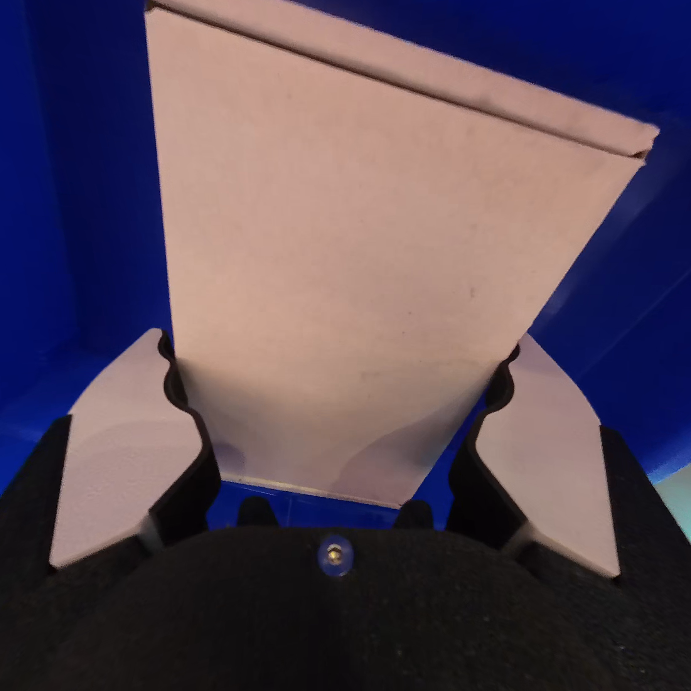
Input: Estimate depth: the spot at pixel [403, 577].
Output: 48mm
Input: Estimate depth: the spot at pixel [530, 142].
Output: 63mm
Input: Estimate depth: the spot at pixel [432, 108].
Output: 60mm
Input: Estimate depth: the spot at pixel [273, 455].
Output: 134mm
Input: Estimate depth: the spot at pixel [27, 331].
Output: 136mm
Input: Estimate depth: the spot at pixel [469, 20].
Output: 93mm
